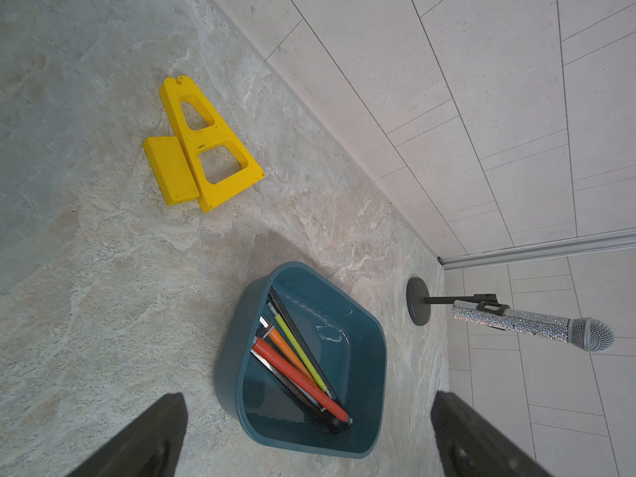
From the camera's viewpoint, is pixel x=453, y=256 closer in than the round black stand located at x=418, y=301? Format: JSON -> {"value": false}
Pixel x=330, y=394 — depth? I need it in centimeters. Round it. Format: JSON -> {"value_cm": 36}
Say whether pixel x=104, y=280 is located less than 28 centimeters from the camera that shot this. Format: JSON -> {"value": true}
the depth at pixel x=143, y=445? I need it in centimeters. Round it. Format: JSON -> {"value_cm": 7}
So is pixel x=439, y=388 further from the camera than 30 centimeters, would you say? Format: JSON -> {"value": true}
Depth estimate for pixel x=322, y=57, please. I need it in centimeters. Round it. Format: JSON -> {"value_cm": 41}
